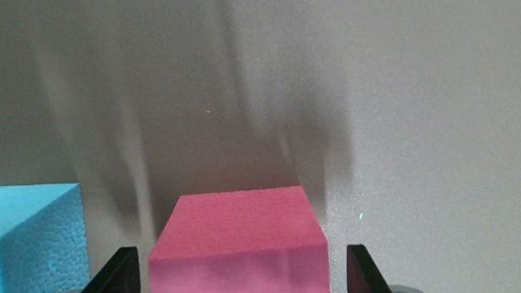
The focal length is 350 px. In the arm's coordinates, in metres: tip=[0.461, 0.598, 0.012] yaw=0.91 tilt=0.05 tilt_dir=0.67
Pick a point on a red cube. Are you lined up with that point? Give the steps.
Red cube: pixel (239, 261)
Going straight down, the gripper lands at: (243, 249)
Error right in the image ≈ -0.001 m
Error up in the image ≈ 0.021 m, after correcting for the viewing angle (in raw pixels, the point is below the landing spot)
Image right, in the arm's axes = (cos(yaw), sin(yaw)) = (cos(0.91), sin(0.91)) = (0.614, 0.790)
Image up, in the arm's axes = (-sin(yaw), cos(yaw)) = (-0.790, 0.614)
Move = error right × image right + error up × image up = -0.001 × (0.614, 0.790) + 0.021 × (-0.790, 0.614) = (-0.017, 0.012) m
New position = tip + move = (0.461, 0.598) + (-0.017, 0.012) = (0.444, 0.610) m
Distance to move = √((-0.017)² + 0.012²) = 0.021 m
Lined up (within 0.02 m)? 0.021 ≥ 0.02, so no
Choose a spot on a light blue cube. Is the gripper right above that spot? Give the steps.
Light blue cube: pixel (26, 252)
Going straight down, the gripper lands at: (243, 249)
Error right in the image ≈ -0.078 m
Error up in the image ≈ 0.018 m
Image right, in the arm's axes = (cos(yaw), sin(yaw)) = (cos(0.91), sin(0.91)) = (0.614, 0.790)
Image up, in the arm's axes = (-sin(yaw), cos(yaw)) = (-0.790, 0.614)
Move = error right × image right + error up × image up = -0.078 × (0.614, 0.790) + 0.018 × (-0.790, 0.614) = (-0.062, -0.051) m
New position = tip + move = (0.461, 0.598) + (-0.062, -0.051) = (0.399, 0.547) m
Distance to move = √((-0.062)² + (-0.051)²) = 0.080 m
Lined up (within 0.02 m)? 0.080 ≥ 0.02, so no
